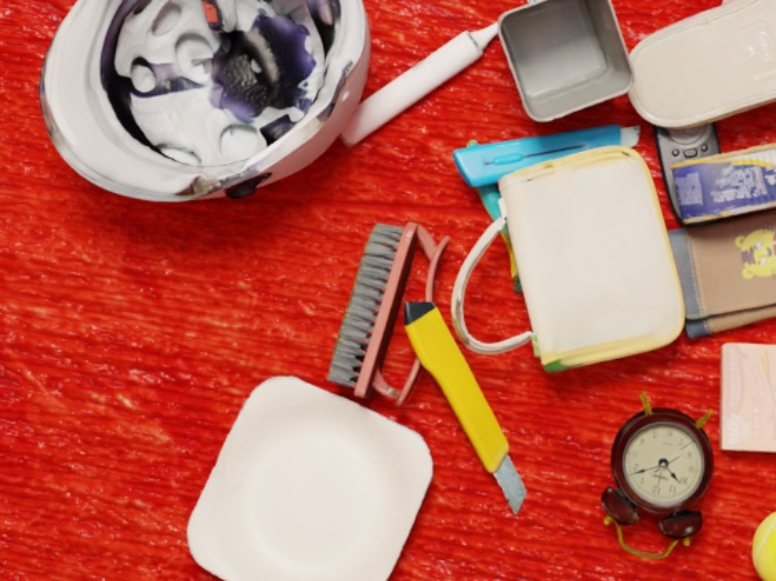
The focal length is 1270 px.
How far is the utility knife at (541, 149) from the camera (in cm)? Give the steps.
Edges: (457, 169), (639, 128)
Physical size across the view: about 15.4 cm
Apparent size = sqrt((639 - 457)^2 + (169 - 128)^2) = 187 px
Distance = focal length * physical size / apparent size = 1270 * 15.4 / 187 = 104.6 cm
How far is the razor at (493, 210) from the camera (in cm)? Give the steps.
Edges: (496, 145), (517, 292)
Physical size across the view: about 12.3 cm
Apparent size = sqrt((517 - 496)^2 + (292 - 145)^2) = 148 px
Distance = focal length * physical size / apparent size = 1270 * 12.3 / 148 = 105.5 cm
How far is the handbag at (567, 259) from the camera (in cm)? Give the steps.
Edges: (451, 298), (683, 296)
Physical size across the view: about 18.4 cm
Apparent size = sqrt((683 - 451)^2 + (298 - 296)^2) = 232 px
Distance = focal length * physical size / apparent size = 1270 * 18.4 / 232 = 100.7 cm
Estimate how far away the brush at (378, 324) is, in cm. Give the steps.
Edges: (413, 222), (364, 399)
Physical size across the view: about 14.8 cm
Apparent size = sqrt((413 - 364)^2 + (399 - 222)^2) = 184 px
Distance = focal length * physical size / apparent size = 1270 * 14.8 / 184 = 102.2 cm
